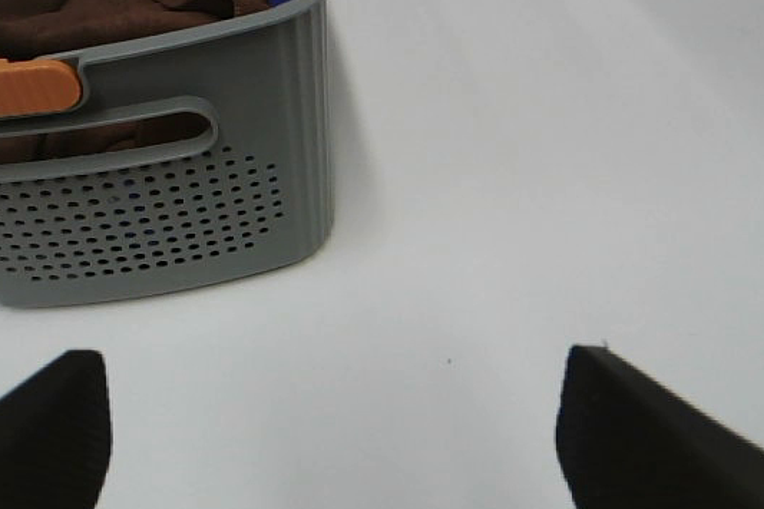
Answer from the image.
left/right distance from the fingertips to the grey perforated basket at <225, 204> 0.055 m left.
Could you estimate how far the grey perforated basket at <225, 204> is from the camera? Around 0.388 m.
